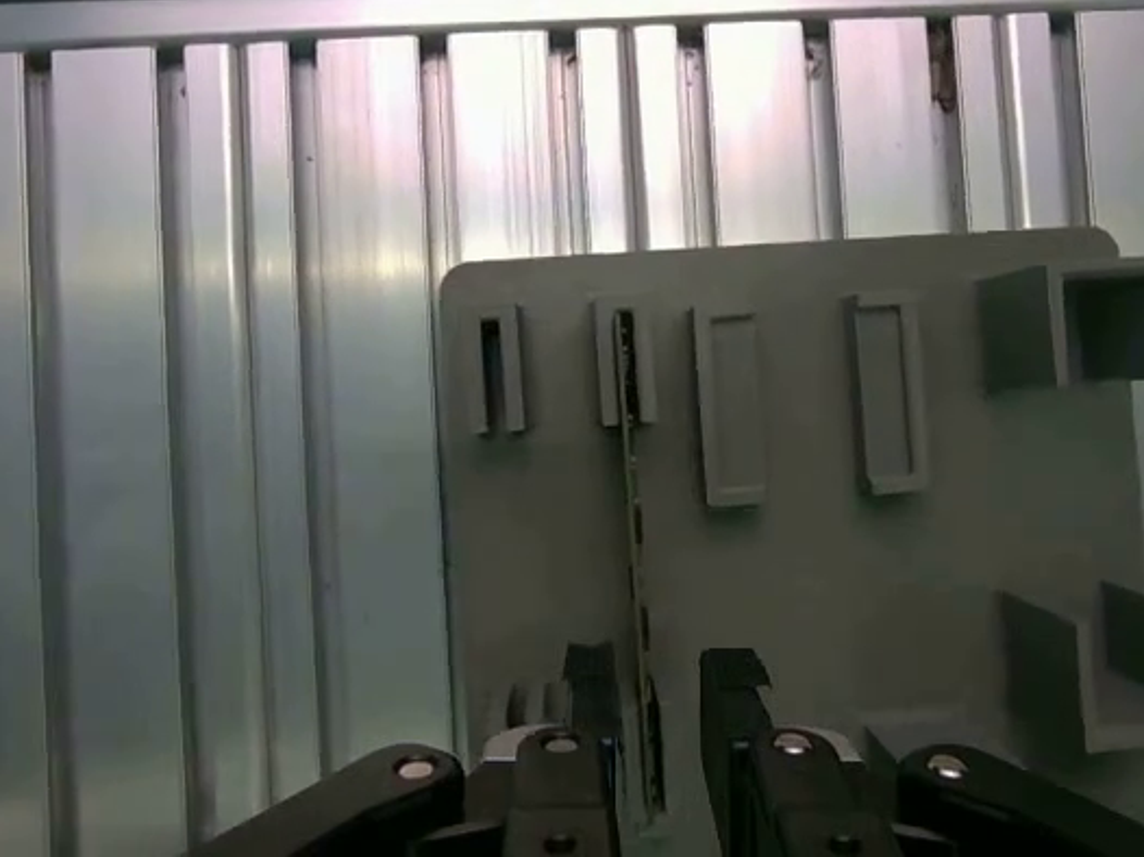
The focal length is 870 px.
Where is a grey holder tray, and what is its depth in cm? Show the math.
Position in the image: (844, 497)
Opposite edges: (450, 566), (1140, 525)
Apparent size = √((1140 − 450)² + (566 − 525)²) = 691 px
Physical size ≈ 20.7 cm
Distance = focal length × physical size ÷ apparent size = 870 × 20.7 ÷ 691 = 26.1 cm
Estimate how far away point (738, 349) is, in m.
0.25
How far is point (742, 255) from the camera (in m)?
0.26
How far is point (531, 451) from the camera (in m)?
0.25
